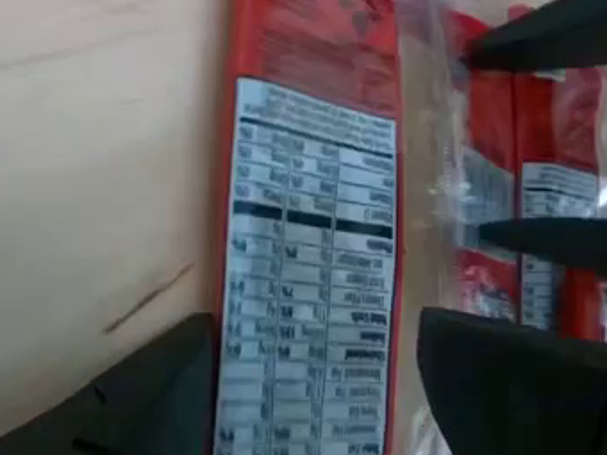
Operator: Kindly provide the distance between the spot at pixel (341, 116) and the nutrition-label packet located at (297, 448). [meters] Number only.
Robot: 0.068
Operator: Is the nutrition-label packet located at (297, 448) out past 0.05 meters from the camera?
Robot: yes
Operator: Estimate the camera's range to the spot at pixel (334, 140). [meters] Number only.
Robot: 0.123
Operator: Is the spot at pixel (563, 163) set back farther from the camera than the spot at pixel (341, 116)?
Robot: yes
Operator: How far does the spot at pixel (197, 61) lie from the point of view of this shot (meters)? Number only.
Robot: 0.116
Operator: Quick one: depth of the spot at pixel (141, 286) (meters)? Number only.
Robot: 0.104
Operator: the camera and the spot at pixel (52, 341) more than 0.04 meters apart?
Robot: yes
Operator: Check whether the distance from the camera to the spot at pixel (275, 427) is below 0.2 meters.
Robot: yes
